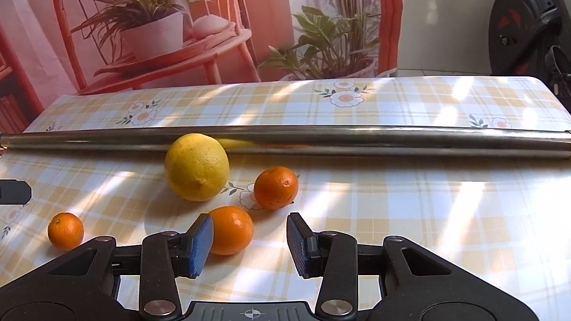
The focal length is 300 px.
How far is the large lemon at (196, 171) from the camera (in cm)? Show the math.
True size ≈ 5.6 cm
Opposite edges: (196, 133), (196, 200)
Size in pixels = 200 − 133 = 67 px
Distance from the camera = focal length × true size ÷ size in pixels = 300 × 5.6 ÷ 67 = 25.1 cm
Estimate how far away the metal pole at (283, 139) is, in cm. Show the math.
True size ≈ 2.5 cm
Opposite edges: (283, 125), (283, 154)
Size in pixels = 154 − 125 = 29 px
Distance from the camera = focal length × true size ÷ size in pixels = 300 × 2.5 ÷ 29 = 25.9 cm
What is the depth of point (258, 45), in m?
0.720
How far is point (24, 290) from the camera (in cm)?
5.0
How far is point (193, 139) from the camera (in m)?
0.246
